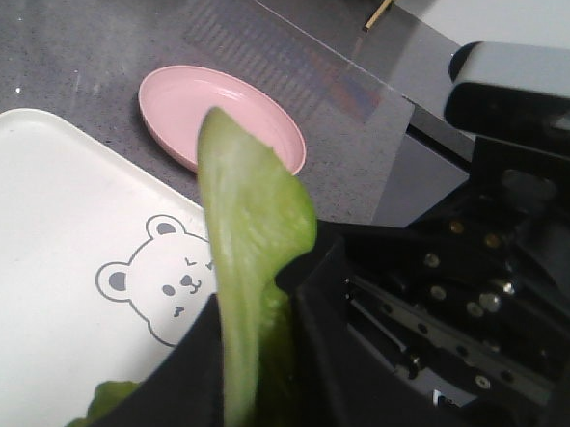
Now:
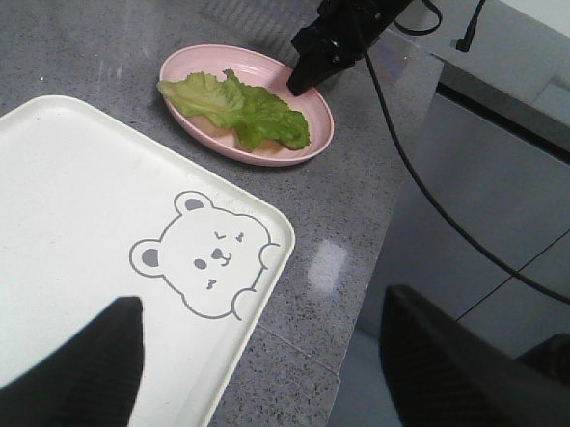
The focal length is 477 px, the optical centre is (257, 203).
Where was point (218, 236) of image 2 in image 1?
[188, 263]
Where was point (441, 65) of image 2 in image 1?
[412, 108]
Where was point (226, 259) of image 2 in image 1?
[195, 287]
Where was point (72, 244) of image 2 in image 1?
[37, 263]
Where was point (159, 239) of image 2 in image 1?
[128, 262]
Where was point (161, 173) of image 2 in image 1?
[134, 194]
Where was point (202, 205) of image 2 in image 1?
[174, 230]
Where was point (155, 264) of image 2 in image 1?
[122, 288]
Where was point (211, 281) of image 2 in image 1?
[179, 309]
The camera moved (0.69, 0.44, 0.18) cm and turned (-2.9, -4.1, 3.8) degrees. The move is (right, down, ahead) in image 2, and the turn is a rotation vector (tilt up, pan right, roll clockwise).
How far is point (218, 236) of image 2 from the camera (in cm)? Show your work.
In image 1: (188, 263)
Lens distortion: small
With the camera's turn undone = (188, 263) rotated by (2.9, 4.1, -3.8) degrees = (226, 242)
Parallax in x = 226 − 218 = 8 px, too small to triangulate
Depth ≈ 40.3 cm
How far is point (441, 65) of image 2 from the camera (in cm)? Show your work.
In image 1: (412, 108)
Lens distortion: small
With the camera's turn undone = (412, 108) rotated by (2.9, 4.1, -3.8) degrees = (445, 68)
Parallax in x = 445 − 441 = 4 px, too small to triangulate
Depth ≈ 80.6 cm
